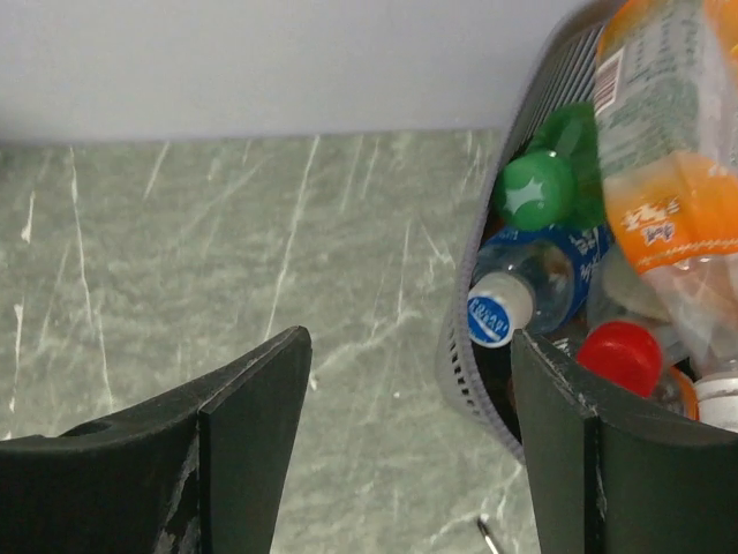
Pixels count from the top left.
(1) Scanning the photo from its left edge to its right, does the centre come after or before the red cap at x=619, y=354?
Solution: before
(2) If the gripper's lateral error is its position minus the green bottle at x=548, y=184's, with rightward positive in the camera view, is that error negative or positive?
Solution: negative
(3) After applying np.flipud to the image, which would appear higher, the green bottle at x=548, y=184 or the red cap at x=619, y=354?
Solution: the red cap
(4) Which of the red cap at x=619, y=354 or the green bottle at x=548, y=184 survives longer if the picture is cropped upward from its bottom?
Solution: the green bottle
